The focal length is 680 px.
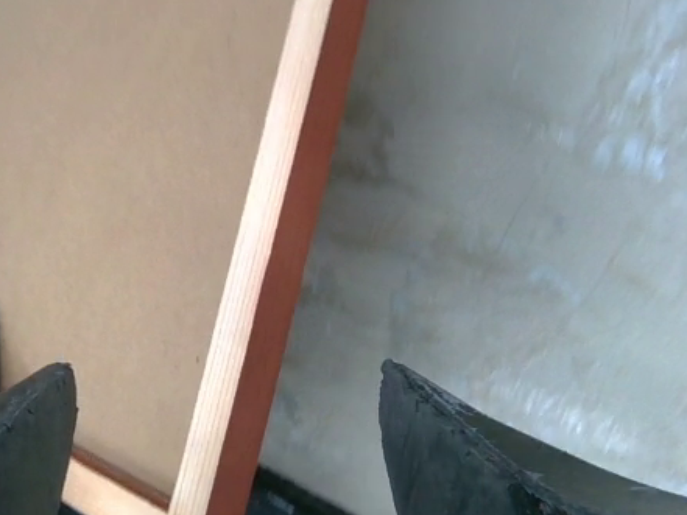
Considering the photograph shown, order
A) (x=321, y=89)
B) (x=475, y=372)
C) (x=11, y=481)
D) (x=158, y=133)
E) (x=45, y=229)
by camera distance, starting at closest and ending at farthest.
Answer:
(x=11, y=481)
(x=321, y=89)
(x=158, y=133)
(x=45, y=229)
(x=475, y=372)

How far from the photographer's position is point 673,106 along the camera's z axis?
0.308 meters

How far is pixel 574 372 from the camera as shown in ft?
1.099

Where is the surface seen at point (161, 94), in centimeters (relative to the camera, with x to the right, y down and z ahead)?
(-6.8, -6.1, 24.3)

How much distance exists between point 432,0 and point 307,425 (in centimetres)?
23.4

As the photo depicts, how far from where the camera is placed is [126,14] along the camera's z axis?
25.8 cm

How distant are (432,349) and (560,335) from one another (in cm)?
6.0

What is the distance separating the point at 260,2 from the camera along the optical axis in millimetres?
229

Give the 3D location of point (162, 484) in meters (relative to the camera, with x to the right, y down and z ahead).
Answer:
(-0.059, 0.074, 0.212)

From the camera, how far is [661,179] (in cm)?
31.3

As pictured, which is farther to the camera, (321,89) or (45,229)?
(45,229)

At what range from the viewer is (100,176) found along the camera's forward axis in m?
0.252

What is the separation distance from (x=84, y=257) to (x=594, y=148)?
0.226 meters

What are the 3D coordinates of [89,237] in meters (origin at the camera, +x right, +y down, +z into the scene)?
(-0.098, -0.008, 0.250)

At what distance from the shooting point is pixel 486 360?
13.72 inches

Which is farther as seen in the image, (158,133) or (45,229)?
(45,229)

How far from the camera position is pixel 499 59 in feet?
1.077

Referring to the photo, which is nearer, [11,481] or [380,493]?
[11,481]

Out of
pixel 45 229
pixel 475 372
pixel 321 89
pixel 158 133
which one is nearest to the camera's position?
pixel 321 89

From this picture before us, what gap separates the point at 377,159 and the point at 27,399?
26.6 cm

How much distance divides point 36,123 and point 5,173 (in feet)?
0.090

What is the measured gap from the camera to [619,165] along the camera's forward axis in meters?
0.318

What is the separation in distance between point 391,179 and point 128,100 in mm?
148
